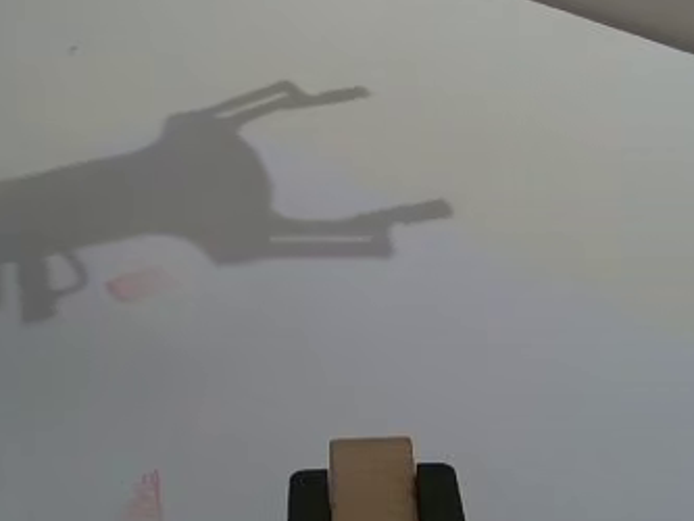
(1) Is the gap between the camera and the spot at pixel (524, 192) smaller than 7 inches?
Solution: No.
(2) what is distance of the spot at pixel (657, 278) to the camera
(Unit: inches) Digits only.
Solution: 10.4
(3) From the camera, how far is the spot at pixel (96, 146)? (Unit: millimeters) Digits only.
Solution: 320
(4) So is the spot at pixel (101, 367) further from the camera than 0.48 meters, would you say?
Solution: No.
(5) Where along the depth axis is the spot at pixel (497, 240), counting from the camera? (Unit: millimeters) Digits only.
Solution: 278
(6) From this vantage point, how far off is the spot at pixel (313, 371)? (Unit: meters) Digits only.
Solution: 0.231
